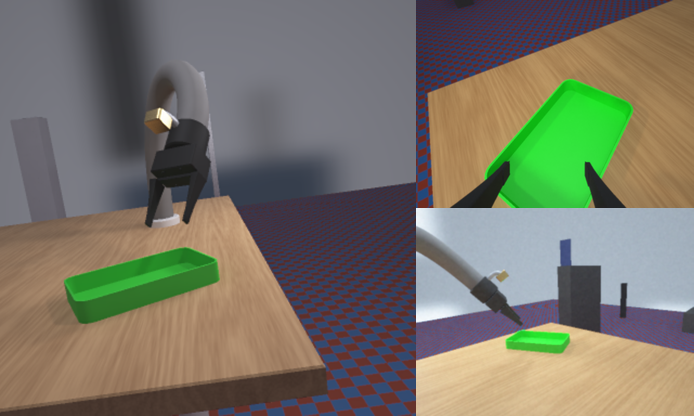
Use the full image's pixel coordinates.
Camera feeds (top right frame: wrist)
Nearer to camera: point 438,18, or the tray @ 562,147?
the tray @ 562,147
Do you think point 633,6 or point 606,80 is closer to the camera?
point 606,80
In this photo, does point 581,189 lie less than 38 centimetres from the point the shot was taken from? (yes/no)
yes
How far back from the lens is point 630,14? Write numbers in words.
one hundred eighty-nine centimetres
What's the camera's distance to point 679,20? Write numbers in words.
forty-five centimetres
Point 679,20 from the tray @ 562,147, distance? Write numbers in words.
fifty centimetres
